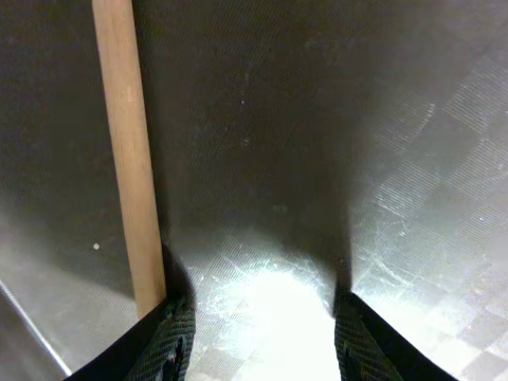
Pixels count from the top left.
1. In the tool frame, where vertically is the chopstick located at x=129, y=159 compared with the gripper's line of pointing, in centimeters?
4.5 centimetres up in the tool frame.
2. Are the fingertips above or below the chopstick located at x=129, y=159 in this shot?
The fingertips appear below the chopstick located at x=129, y=159 in the shot.
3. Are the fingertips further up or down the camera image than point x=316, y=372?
In the camera image, the fingertips appear further up.
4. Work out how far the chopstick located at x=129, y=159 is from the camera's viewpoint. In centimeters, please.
7.6 centimetres, roughly.
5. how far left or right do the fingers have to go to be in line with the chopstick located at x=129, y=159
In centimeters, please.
Approximately 2.8 centimetres to the left.
